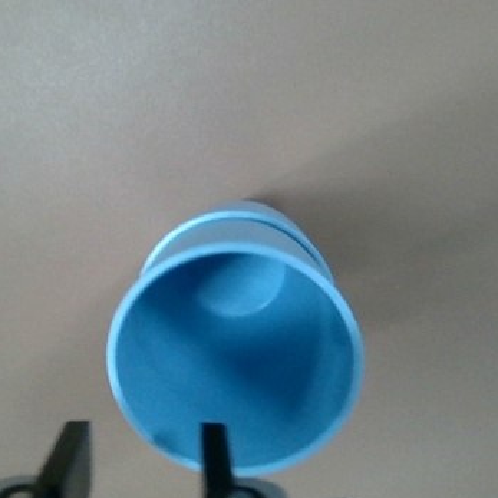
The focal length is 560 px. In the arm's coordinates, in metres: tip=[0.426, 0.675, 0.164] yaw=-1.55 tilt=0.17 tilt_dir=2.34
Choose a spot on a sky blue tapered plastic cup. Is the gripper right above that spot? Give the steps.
Sky blue tapered plastic cup: at (236, 332)
Where the gripper would land: (194, 303)
Error right in the picture ≈ 0.023 m
Error up in the picture ≈ -0.014 m
Picture right, in the arm's axes = (cos(yaw), sin(yaw)) = (cos(-1.55), sin(-1.55)) = (0.021, -1.000)
Picture up, in the arm's axes = (-sin(yaw), cos(yaw)) = (1.000, 0.021)
Move = error right * picture right + error up * picture up = 0.023 * (0.021, -1.000) + (-0.014) * (1.000, 0.021) = (-0.014, -0.023) m
New position = tip + move = (0.426, 0.675) + (-0.014, -0.023) = (0.412, 0.652) m
Length of the move = sqrt((-0.014)^2 + (-0.023)^2) = 0.027 m
Lined up (within 0.02 m)? 0.027 >= 0.02, so no
